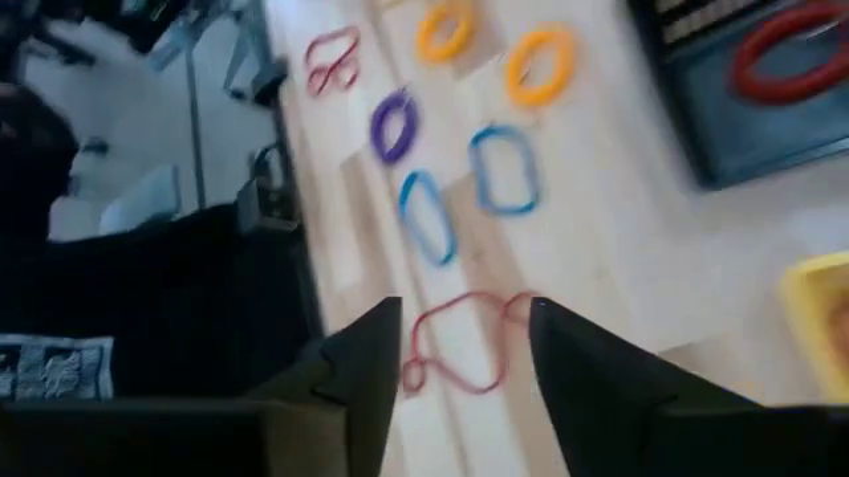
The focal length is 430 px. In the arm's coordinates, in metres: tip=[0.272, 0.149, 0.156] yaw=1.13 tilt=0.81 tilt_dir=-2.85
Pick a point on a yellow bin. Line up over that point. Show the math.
Yellow bin: pixel (815, 286)
Spot straight below the gripper: (614, 323)
Offset right in the picture ≈ 0.083 m
Offset up in the picture ≈ 0.013 m
Picture right, in the arm's axes = (cos(yaw), sin(yaw)) = (cos(1.13), sin(1.13)) = (0.427, 0.904)
Picture up, in the arm's axes = (-sin(yaw), cos(yaw)) = (-0.904, 0.427)
Move = offset right · picture right + offset up · picture up = 0.083 · (0.427, 0.904) + 0.013 · (-0.904, 0.427) = (0.024, 0.081) m
New position = tip + move = (0.272, 0.149) + (0.024, 0.081) = (0.296, 0.230) m
Distance to move = √(0.024² + 0.081²) = 0.084 m
Lined up to begin with (within 0.02 m)? 0.084 ≥ 0.02, so no
